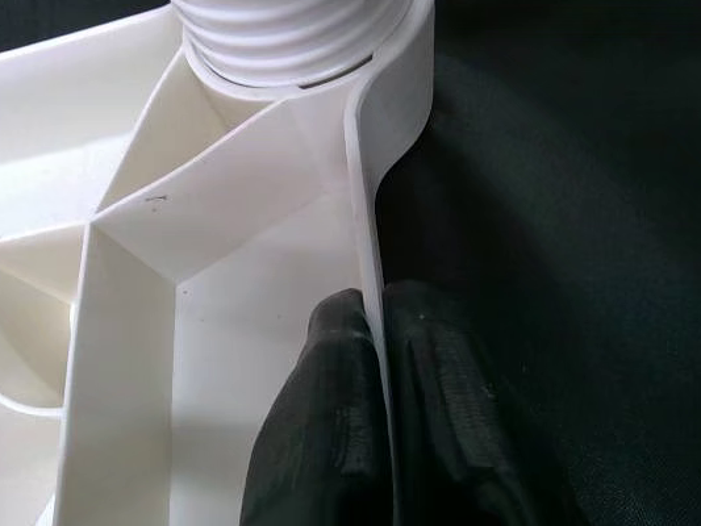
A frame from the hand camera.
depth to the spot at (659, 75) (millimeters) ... 147
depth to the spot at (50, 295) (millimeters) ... 149
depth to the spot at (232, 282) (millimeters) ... 147
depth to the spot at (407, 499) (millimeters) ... 66
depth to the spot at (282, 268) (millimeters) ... 144
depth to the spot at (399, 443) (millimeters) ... 67
